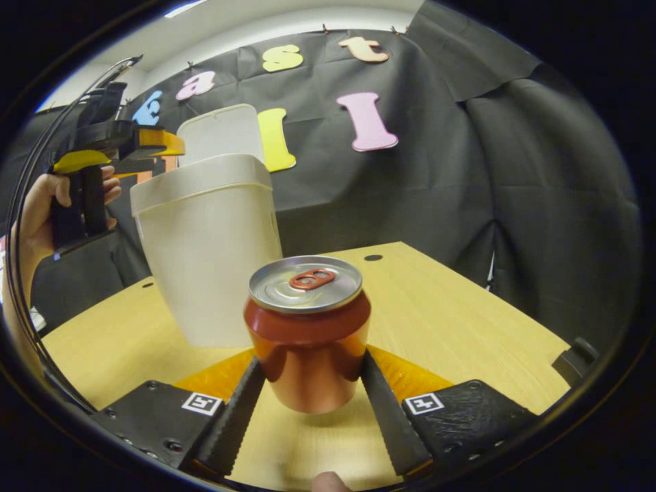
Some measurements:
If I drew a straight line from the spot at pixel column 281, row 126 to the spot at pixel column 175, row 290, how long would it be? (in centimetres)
74.0
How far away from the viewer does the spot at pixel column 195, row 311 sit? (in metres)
0.261
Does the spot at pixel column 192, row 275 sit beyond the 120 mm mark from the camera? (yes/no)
Yes
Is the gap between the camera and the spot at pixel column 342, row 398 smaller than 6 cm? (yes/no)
No
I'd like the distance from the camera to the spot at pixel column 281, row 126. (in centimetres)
69.7
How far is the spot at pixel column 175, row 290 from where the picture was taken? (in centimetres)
25.0
